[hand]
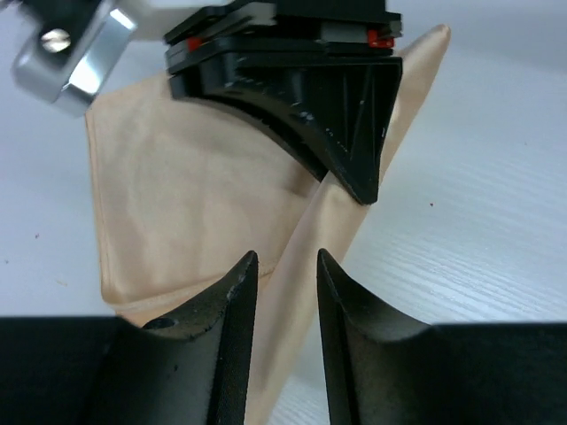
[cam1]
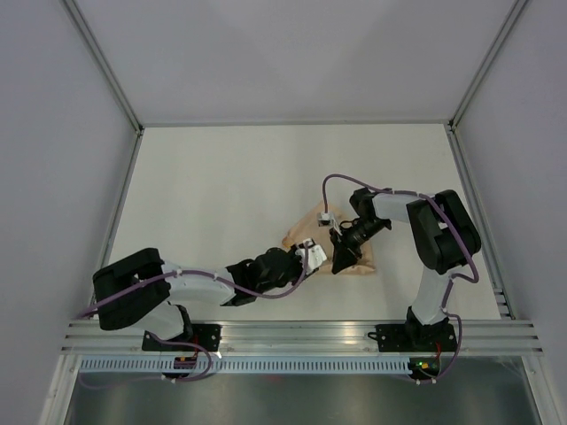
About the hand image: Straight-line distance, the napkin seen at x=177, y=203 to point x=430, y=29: 227 millimeters.
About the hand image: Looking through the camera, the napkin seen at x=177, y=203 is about 252 millimeters away.
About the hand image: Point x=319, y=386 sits 200 millimeters from the camera.
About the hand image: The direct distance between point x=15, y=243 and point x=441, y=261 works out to 311 millimeters.
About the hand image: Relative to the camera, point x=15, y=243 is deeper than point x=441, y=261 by 60 millimeters.
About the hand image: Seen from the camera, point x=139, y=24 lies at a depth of 131 millimeters.
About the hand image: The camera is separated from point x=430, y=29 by 256 millimeters.
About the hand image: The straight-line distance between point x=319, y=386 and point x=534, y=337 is 188 millimeters.
